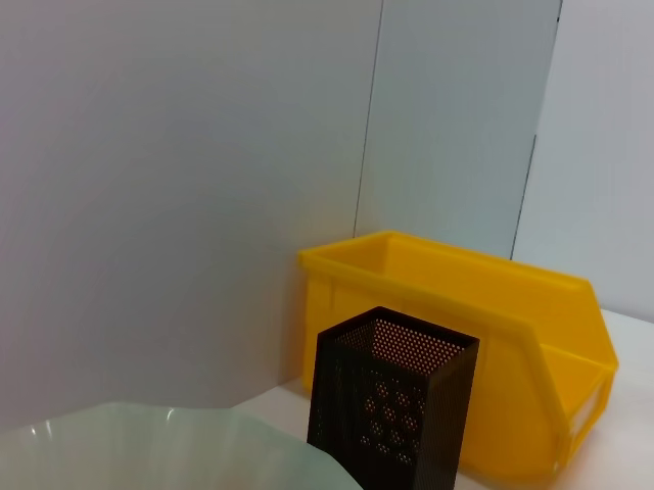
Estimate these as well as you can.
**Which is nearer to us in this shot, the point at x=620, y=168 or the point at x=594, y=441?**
The point at x=594, y=441 is nearer.

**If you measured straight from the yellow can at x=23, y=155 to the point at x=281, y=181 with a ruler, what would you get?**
I can't see the yellow can here.

